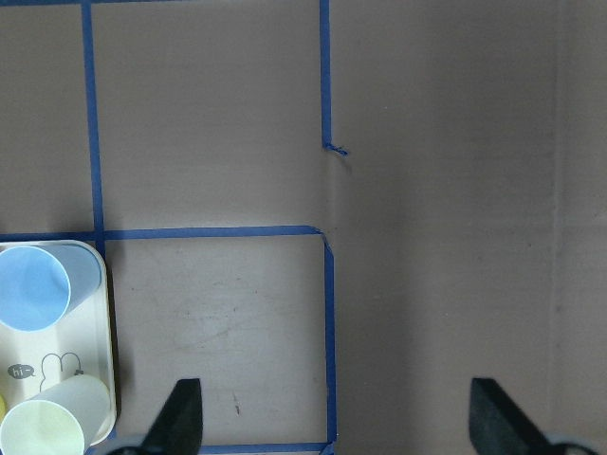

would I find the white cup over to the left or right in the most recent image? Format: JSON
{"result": "left"}
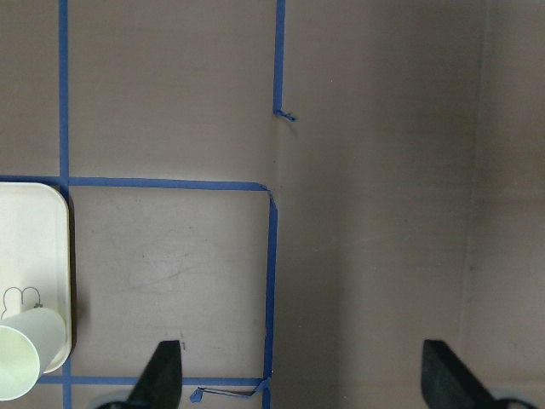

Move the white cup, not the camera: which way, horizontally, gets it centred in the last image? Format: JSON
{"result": "right"}
